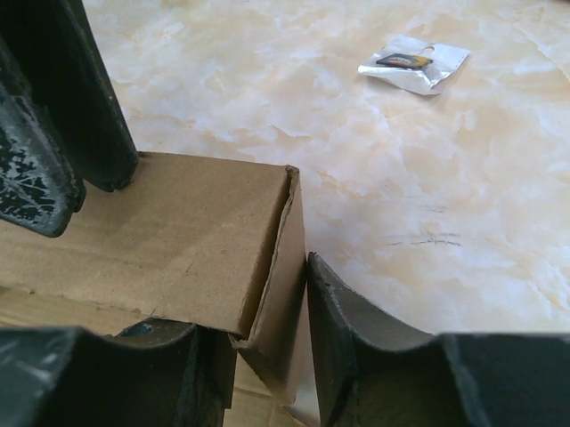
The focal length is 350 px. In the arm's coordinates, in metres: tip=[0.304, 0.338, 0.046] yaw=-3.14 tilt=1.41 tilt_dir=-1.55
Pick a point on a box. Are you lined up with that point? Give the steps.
Box: pixel (199, 245)
Where the gripper would land if lowered straight down: (276, 263)
Gap right in the picture: about -0.012 m
Gap up in the picture: about -0.020 m, after correcting for the viewing angle (in raw pixels, the point is above the landing spot)
Picture right, in the arm's axes = (cos(yaw), sin(yaw)) = (cos(-3.14), sin(-3.14)) = (-1.000, -0.002)
Picture up, in the arm's axes = (-sin(yaw), cos(yaw)) = (0.002, -1.000)
Move = gap right * picture right + gap up * picture up = -0.012 * (-1.000, -0.002) + (-0.020) * (0.002, -1.000) = (0.012, 0.020) m
Goal = tip + move = (0.304, 0.338) + (0.012, 0.020) = (0.316, 0.358) m
Distance to move = sqrt(0.012^2 + 0.020^2) = 0.023 m
Lined up (within 0.02 m)? 0.023 >= 0.02, so no
